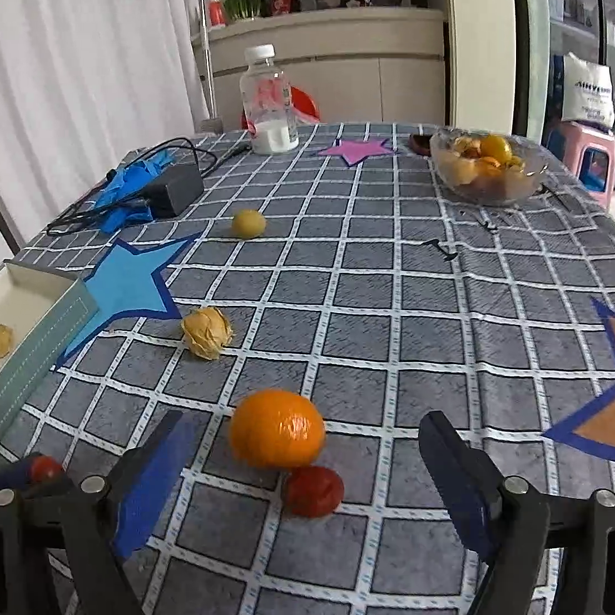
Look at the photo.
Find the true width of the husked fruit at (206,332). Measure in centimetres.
2.9 cm
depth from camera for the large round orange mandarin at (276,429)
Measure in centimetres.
12.5 cm
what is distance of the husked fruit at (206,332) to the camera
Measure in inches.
7.3 in
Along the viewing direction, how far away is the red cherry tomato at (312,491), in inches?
4.7 in
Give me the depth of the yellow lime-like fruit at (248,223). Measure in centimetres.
27.0 cm
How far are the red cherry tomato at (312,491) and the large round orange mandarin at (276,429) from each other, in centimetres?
2.8 cm
